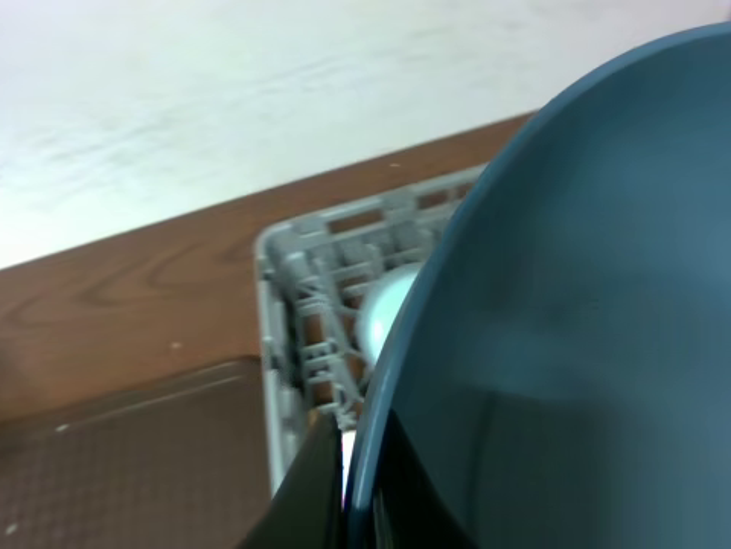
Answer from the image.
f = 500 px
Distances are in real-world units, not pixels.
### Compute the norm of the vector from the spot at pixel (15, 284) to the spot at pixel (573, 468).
30.5 in

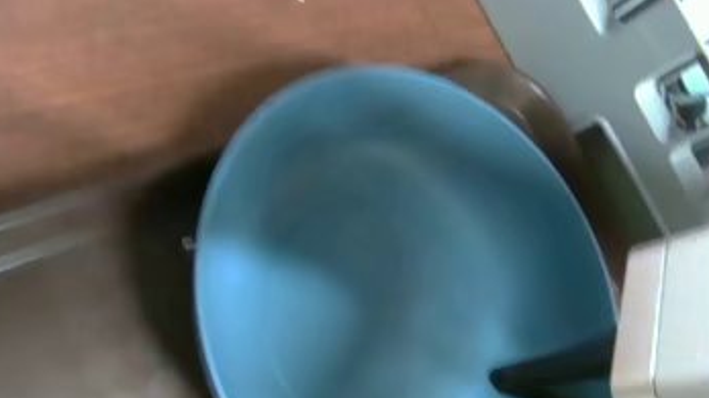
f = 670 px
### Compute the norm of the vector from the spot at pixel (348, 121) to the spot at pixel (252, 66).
2.3 in

